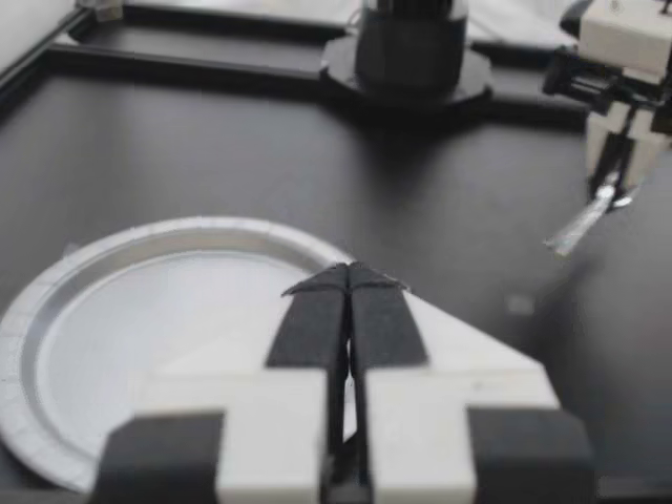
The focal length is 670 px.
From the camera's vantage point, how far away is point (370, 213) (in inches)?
22.93

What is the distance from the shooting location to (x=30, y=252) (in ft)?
1.664

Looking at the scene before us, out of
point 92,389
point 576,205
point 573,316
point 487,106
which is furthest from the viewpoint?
point 487,106

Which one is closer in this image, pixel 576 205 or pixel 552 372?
pixel 552 372

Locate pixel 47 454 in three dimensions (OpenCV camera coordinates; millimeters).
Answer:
(-163, 108, 352)

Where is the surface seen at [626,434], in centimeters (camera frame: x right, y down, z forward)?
(16.7, 11.6, 41.7)

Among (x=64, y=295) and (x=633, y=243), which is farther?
(x=633, y=243)

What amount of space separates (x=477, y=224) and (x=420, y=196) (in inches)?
2.35

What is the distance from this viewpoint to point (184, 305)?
473mm

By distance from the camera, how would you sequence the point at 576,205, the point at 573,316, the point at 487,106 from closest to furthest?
the point at 573,316, the point at 576,205, the point at 487,106

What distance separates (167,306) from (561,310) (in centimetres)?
28.8

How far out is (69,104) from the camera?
698 mm

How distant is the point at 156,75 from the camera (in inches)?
30.12

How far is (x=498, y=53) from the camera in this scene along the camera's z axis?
2.869 ft

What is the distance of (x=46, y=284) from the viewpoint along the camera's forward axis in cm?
45.9

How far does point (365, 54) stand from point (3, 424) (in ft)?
1.702

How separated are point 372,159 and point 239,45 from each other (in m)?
0.308

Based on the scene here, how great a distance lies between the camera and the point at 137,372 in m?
0.421

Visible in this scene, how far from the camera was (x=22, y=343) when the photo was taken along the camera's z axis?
415mm

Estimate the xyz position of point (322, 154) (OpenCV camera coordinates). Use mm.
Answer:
(-34, -92, 655)

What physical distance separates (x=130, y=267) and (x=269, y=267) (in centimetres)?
10.3

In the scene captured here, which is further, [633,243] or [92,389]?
[633,243]

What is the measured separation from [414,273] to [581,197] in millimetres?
206
